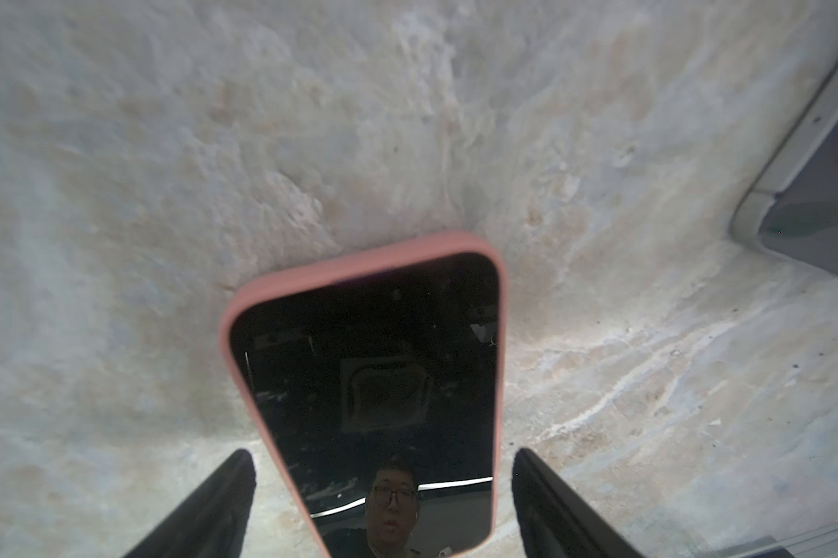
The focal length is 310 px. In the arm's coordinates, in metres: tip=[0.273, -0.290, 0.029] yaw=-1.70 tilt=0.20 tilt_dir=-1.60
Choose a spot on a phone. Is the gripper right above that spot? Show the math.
Phone: pixel (369, 377)
Where the gripper would land: (374, 443)
Offset right in the image ≈ -0.001 m
Offset up in the image ≈ 0.026 m
Image right, in the arm's axes = (cos(yaw), sin(yaw)) = (cos(-1.70), sin(-1.70)) = (-0.129, -0.992)
Image up, in the arm's axes = (-sin(yaw), cos(yaw)) = (0.992, -0.129)
Move = offset right · image right + offset up · image up = -0.001 · (-0.129, -0.992) + 0.026 · (0.992, -0.129) = (0.026, -0.002) m
Target = tip + move = (0.273, -0.290) + (0.026, -0.002) = (0.299, -0.292) m
Distance to move = √(0.026² + (-0.002)²) = 0.026 m
Lined up (within 0.02 m)? 0.026 ≥ 0.02, so no
